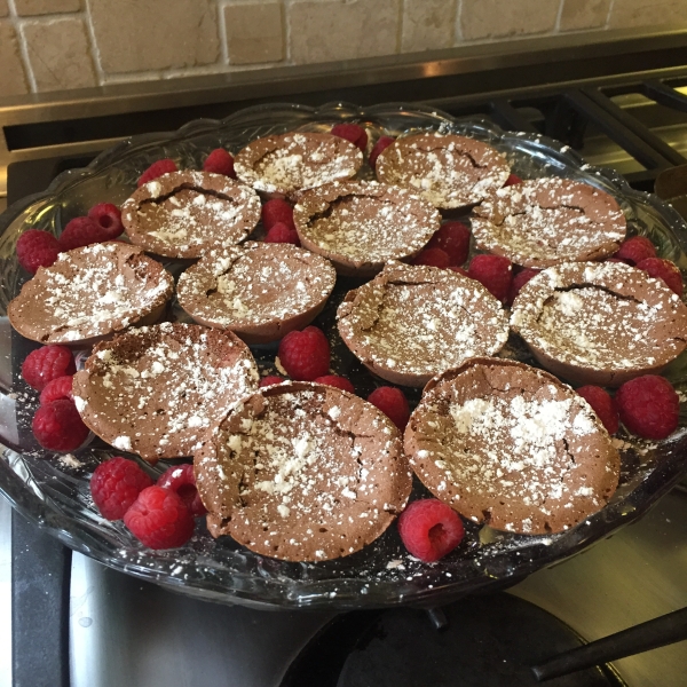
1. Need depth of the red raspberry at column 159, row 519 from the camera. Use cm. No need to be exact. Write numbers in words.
Thirty-three centimetres.
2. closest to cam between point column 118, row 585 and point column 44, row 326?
Point column 118, row 585.
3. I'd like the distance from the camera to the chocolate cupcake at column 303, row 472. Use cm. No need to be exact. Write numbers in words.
Thirty-six centimetres.
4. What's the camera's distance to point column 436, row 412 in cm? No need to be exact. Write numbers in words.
Thirty-seven centimetres.
